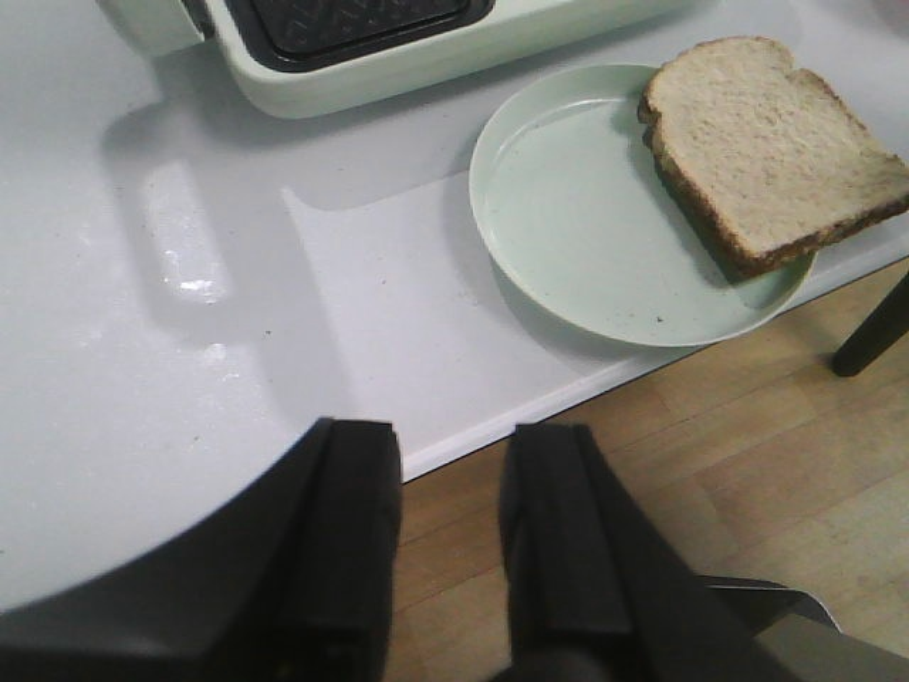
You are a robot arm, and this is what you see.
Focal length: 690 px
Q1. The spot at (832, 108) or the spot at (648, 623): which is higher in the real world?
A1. spot at (648, 623)

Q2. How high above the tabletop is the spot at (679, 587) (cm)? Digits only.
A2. 22.9

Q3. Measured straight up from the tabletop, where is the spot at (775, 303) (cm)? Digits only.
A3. 1.6

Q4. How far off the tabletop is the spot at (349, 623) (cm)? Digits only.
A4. 23.1

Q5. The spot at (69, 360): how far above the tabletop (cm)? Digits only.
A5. 0.0

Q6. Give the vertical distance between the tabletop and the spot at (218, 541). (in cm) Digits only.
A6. 23.1

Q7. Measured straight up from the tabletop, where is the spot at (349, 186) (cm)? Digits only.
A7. 0.0

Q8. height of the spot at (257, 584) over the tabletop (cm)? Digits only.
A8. 23.7

